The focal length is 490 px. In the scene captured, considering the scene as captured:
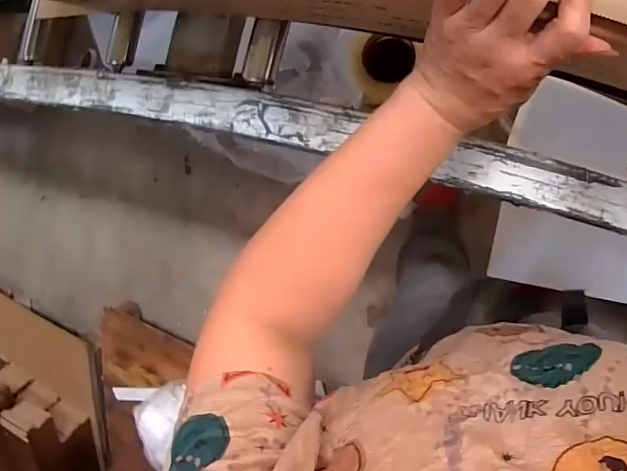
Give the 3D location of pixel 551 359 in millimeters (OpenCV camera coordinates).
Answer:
(128, 68, 236)

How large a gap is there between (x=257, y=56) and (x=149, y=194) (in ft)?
3.96

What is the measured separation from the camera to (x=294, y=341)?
304 mm

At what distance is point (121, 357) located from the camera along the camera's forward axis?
1582mm

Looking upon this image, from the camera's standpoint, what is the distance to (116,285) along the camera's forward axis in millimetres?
1676

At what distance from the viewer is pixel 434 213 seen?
1.19m

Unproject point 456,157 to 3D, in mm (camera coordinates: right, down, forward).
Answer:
(130, -73, 433)

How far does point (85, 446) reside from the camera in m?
1.76

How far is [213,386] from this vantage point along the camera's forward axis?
0.913 ft

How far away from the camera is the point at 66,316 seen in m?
1.77

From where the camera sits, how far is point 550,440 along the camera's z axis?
0.18 metres

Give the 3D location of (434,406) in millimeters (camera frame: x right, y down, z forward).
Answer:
(59, 86, 229)

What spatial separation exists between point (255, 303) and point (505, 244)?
2.707ft

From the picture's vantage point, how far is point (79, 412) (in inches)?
66.50
